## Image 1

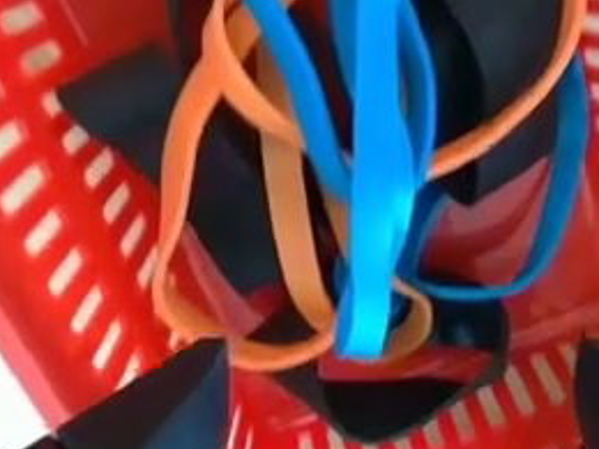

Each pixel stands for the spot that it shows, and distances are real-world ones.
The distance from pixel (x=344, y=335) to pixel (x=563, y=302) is 2.8 in.
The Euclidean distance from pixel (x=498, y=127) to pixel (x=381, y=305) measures 1.4 in.
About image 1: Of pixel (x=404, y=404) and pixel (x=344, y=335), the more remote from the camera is pixel (x=404, y=404).
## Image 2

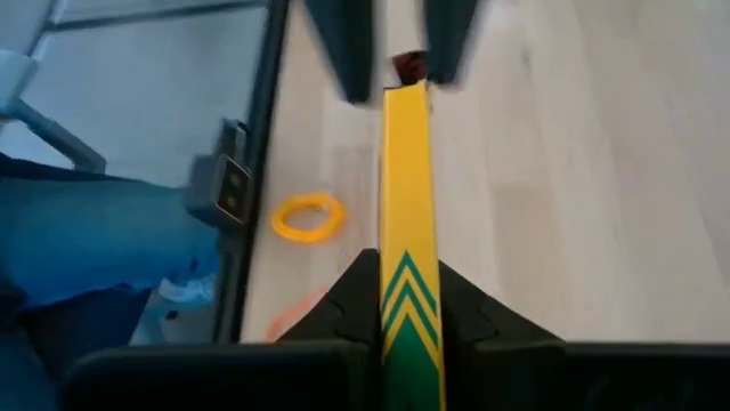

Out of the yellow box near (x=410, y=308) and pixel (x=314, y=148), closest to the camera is the yellow box near (x=410, y=308).
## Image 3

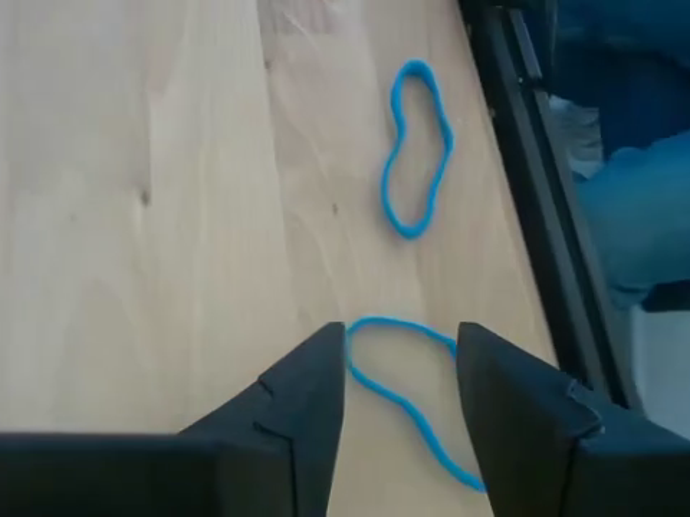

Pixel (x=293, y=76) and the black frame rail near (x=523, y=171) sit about 4.1 in from each other.
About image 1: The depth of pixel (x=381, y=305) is 4.4 in.
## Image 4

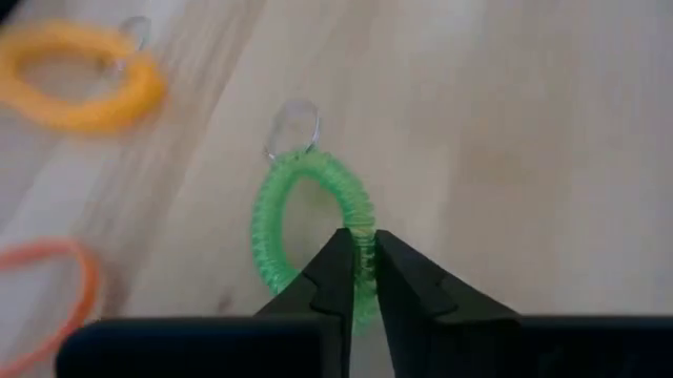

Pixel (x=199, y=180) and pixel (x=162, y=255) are 1.1 in apart.
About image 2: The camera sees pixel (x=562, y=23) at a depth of 13.3 in.
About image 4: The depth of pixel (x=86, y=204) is 4.7 in.
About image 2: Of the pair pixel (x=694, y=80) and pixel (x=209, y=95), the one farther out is pixel (x=209, y=95).
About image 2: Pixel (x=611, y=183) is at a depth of 10.9 in.
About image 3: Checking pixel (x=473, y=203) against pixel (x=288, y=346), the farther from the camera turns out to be pixel (x=473, y=203).
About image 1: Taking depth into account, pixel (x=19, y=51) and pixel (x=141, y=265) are 1.6 in apart.
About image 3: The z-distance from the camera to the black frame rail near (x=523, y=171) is 7.7 in.
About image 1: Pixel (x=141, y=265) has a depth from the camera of 5.4 in.
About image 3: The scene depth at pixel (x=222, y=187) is 6.9 in.
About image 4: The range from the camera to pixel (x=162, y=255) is 4.5 in.
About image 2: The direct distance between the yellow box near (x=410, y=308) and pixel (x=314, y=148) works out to 11.0 in.
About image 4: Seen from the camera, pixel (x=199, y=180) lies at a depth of 4.9 in.
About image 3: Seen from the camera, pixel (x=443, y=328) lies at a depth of 6.8 in.
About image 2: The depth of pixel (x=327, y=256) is 11.5 in.
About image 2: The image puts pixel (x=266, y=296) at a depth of 11.3 in.
